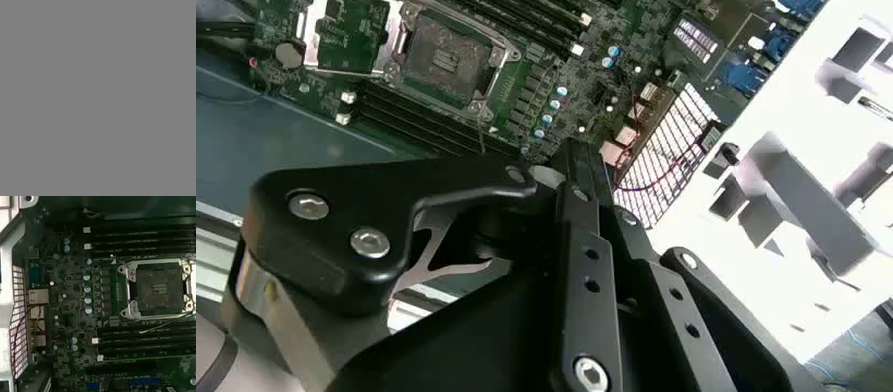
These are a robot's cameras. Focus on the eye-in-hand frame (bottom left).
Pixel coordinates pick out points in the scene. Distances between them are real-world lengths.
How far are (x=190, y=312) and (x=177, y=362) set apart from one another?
66mm

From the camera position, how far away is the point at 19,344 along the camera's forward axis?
28.6 centimetres

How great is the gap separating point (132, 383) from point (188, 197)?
0.22 m

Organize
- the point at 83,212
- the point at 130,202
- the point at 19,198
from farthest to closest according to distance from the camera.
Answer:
the point at 83,212 > the point at 130,202 > the point at 19,198

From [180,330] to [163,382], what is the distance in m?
0.07

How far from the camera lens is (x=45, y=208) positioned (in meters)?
0.29

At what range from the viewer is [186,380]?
368 mm

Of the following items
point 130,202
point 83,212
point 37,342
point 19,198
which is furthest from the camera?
point 37,342

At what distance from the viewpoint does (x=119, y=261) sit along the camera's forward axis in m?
0.36

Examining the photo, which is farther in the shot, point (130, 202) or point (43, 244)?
point (43, 244)

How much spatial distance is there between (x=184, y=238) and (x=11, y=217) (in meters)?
0.23

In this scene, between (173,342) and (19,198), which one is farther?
(173,342)

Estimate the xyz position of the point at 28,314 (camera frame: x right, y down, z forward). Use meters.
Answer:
(-0.080, 0.024, 0.333)

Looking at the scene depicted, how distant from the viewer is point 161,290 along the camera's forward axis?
1.189 ft

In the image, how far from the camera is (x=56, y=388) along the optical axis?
36.4cm

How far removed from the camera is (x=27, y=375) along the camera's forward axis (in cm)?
31.1

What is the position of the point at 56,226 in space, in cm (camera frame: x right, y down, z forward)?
(-5.2, -8.5, 35.6)

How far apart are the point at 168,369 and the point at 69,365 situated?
126 millimetres

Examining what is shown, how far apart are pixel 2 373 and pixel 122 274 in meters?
0.20

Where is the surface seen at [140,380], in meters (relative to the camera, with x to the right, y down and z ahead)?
(0.054, 0.107, 0.363)

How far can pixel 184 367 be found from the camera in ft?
1.21

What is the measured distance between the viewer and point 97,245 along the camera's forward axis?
14.04 inches

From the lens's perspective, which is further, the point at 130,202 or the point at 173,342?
the point at 173,342
